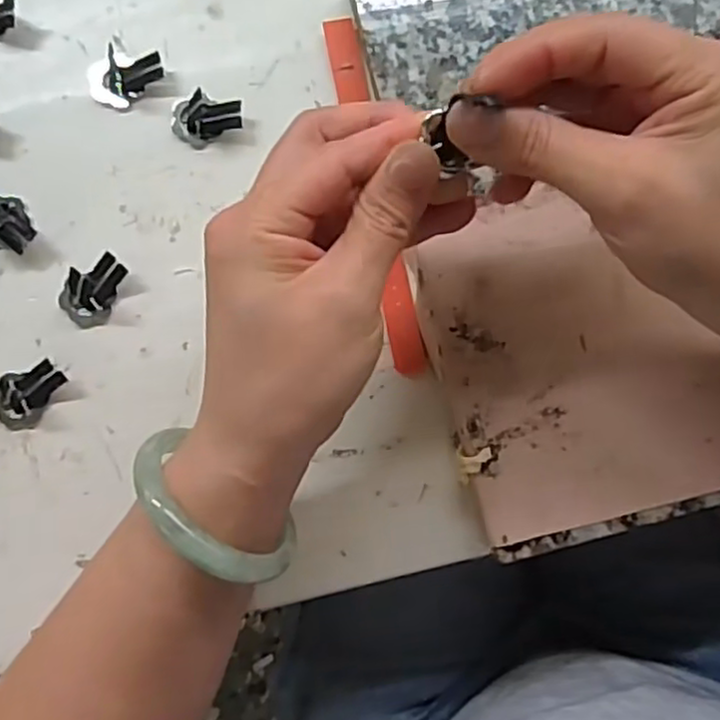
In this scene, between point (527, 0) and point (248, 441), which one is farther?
point (527, 0)

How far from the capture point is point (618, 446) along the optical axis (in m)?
0.296

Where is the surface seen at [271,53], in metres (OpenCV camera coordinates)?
(-0.043, -0.153, 0.338)

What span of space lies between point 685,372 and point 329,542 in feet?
0.573

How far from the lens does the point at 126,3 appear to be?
13.45 inches

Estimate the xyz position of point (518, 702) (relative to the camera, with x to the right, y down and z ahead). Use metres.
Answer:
(0.083, 0.174, 0.373)

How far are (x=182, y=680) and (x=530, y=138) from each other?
229 millimetres

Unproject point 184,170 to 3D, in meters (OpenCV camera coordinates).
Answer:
(-0.084, -0.093, 0.338)

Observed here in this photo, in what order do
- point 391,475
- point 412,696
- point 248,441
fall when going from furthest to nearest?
1. point 412,696
2. point 391,475
3. point 248,441

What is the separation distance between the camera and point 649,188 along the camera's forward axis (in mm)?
193

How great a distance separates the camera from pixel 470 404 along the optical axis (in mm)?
300

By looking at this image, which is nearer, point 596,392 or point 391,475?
point 596,392

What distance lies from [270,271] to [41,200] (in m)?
0.180

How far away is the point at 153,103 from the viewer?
13.42 inches

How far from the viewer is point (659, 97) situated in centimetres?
19.6

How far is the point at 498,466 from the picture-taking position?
298 mm

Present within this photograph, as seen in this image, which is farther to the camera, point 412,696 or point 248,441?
point 412,696

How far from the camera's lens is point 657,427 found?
0.295m

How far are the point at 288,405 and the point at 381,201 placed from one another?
71mm

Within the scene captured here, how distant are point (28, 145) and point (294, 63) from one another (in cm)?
13.4

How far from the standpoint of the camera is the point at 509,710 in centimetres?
36.9

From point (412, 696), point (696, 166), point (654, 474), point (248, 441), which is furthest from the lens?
point (412, 696)

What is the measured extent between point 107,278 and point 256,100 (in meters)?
0.110
